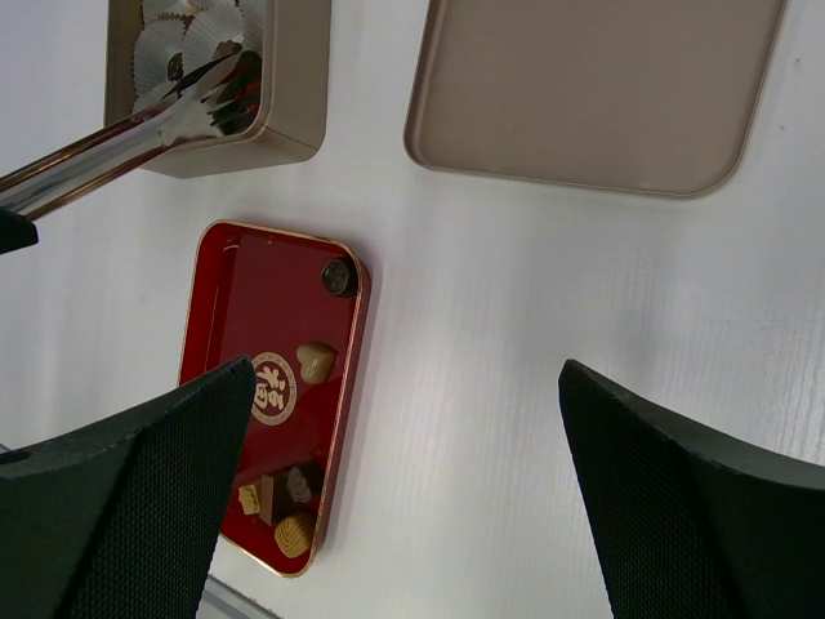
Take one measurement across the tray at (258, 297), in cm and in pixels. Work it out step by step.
Physical span ≈ 23.8 cm
Edges: (236, 544), (290, 232)
Span in the image = √((290 - 236)² + (544 - 232)²) = 317 px
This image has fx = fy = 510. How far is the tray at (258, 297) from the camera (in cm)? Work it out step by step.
Distance from the camera = focal length · physical span / span in the image = 510 · 23.8 / 317 = 38.3 cm
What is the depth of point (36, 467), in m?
0.069
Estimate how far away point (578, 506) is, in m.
0.272
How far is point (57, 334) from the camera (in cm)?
55.2
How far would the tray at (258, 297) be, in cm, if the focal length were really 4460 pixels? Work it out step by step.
Distance from the camera = focal length · physical span / span in the image = 4460 · 23.8 / 317 = 334.9 cm
